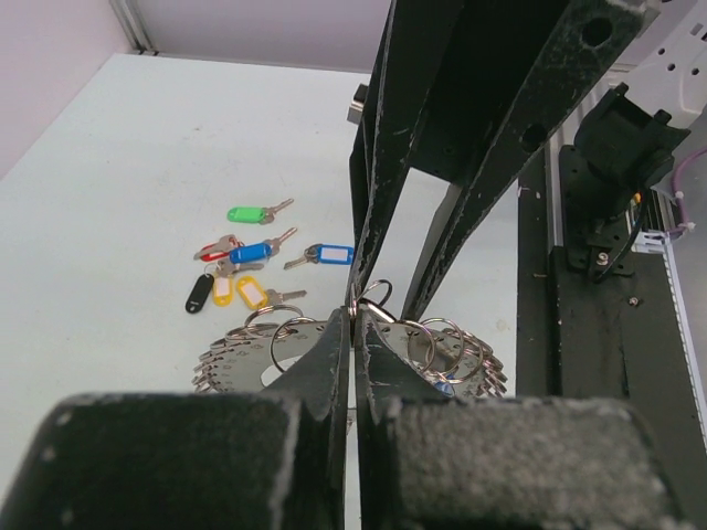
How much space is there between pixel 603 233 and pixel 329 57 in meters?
0.55

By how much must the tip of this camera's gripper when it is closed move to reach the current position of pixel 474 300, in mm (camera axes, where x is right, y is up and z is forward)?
(128, -17, 314)

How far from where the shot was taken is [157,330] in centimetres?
45.9

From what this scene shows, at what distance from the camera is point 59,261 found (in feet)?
1.69

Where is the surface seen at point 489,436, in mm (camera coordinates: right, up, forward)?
(10, -13, 33)

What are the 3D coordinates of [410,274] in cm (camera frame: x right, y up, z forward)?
(5.9, -0.7, 48.4)

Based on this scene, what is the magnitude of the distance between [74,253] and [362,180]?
0.48 m

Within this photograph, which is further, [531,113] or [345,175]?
[345,175]

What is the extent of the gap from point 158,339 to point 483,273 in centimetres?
35.9

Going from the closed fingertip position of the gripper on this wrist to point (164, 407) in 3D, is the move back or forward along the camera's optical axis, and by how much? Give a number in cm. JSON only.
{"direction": "back", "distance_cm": 11.5}

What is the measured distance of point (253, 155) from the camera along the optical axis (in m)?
0.60

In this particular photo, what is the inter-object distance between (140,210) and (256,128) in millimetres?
200

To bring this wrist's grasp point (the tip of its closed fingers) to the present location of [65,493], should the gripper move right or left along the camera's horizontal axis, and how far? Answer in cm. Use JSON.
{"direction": "left", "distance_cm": 1.9}

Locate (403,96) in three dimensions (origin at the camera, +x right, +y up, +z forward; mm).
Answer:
(15, 55, 138)

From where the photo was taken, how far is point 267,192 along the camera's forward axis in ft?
1.84

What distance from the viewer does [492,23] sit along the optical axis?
12.9cm

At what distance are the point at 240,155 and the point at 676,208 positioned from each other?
0.56 m

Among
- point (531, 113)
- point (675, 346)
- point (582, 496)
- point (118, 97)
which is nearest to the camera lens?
point (582, 496)

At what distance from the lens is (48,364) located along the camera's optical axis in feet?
1.45

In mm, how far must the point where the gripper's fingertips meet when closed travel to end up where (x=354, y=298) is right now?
12

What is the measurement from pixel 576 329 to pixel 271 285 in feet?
1.07

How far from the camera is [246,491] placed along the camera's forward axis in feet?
0.10

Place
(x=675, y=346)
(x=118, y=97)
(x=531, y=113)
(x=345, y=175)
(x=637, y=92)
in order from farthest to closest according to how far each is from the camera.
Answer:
(x=118, y=97) > (x=345, y=175) > (x=675, y=346) > (x=637, y=92) > (x=531, y=113)

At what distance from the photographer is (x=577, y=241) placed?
48.7 cm

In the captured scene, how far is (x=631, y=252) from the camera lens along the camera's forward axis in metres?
0.48

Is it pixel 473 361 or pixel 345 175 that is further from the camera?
pixel 345 175

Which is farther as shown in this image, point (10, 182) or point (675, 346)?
point (10, 182)
